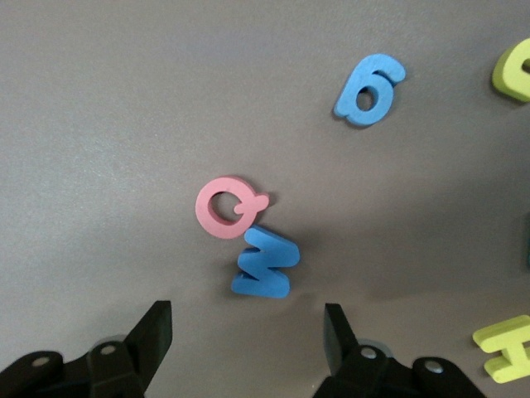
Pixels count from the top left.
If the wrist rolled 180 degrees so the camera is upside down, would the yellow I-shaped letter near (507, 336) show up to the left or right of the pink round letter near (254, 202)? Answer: left
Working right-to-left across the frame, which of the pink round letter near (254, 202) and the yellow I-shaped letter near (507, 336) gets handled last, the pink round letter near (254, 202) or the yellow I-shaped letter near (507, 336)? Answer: the pink round letter
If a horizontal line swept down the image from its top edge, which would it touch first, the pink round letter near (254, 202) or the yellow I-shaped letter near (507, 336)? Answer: the pink round letter
